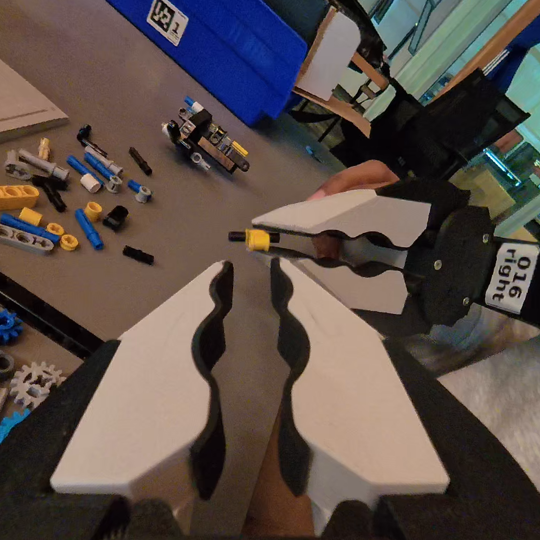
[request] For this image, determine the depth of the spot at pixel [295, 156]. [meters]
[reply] 0.509 meters
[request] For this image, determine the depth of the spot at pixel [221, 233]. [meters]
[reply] 0.278 meters
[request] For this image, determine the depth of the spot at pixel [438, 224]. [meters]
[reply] 0.227 meters
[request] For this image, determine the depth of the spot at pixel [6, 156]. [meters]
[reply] 0.200 meters
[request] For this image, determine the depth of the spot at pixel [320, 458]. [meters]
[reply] 0.066 meters
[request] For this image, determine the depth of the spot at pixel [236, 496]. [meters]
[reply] 0.153 meters
